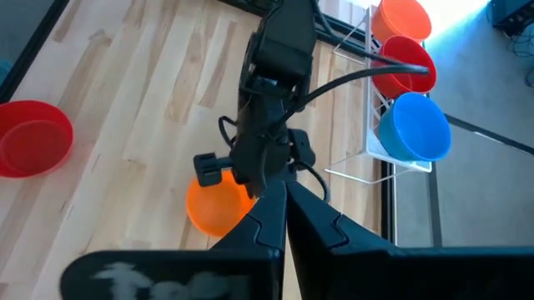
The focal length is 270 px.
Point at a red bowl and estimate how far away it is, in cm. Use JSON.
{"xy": [36, 125], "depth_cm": 43.2}
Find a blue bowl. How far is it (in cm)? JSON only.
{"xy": [414, 129], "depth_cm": 48.8}
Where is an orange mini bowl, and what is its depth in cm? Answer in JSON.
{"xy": [219, 202], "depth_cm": 47.0}
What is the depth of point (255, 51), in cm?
30.3
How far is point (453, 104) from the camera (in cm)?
221.5
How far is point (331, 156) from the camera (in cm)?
60.4
